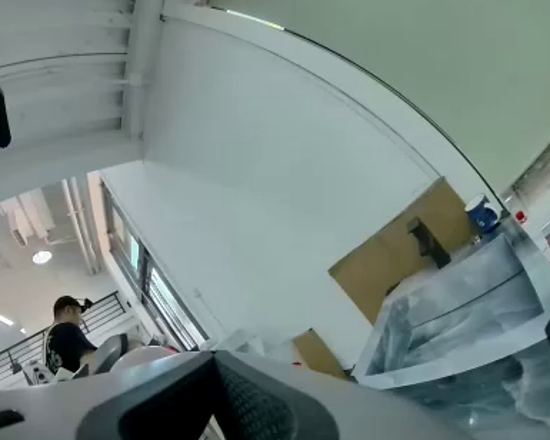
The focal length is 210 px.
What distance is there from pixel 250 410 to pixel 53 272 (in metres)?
7.67

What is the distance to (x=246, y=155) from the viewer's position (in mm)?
1128

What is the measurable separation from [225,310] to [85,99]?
2.17 metres

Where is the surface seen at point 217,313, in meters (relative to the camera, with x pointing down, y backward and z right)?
(0.888, -1.864, -0.519)

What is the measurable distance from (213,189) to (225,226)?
0.26 metres

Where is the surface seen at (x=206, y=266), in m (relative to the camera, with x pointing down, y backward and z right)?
(0.389, -1.720, -0.572)

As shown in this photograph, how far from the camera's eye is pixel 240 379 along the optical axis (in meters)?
0.07

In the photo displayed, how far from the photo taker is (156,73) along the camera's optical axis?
1319 mm

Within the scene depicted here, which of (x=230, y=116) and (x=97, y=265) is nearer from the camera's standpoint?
(x=230, y=116)

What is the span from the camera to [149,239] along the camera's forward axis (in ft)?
7.71

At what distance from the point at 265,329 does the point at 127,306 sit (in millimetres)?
6530

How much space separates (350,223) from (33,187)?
86.52 inches

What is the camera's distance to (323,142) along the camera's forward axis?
34.93 inches

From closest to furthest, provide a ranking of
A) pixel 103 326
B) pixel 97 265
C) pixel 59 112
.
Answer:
pixel 59 112 < pixel 103 326 < pixel 97 265

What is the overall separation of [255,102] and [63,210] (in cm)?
621.7

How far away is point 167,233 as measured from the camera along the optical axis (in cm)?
198.1

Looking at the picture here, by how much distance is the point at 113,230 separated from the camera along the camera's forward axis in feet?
16.43

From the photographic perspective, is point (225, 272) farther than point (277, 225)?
Yes

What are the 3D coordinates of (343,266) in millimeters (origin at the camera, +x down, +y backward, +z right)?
(201, -969, 312)

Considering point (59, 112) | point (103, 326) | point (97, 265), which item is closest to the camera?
point (59, 112)

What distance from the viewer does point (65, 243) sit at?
4.61 metres

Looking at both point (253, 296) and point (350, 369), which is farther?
point (253, 296)

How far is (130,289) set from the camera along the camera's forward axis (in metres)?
5.43
